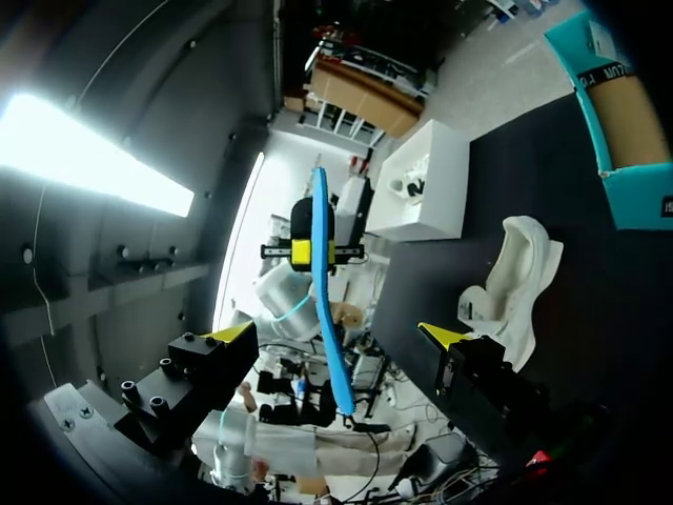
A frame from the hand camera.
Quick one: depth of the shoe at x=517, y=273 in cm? 28
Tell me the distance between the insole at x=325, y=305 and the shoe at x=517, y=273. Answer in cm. 33
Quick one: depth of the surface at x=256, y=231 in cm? 461
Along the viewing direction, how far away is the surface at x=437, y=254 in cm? 59
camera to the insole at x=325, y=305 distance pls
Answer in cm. 18
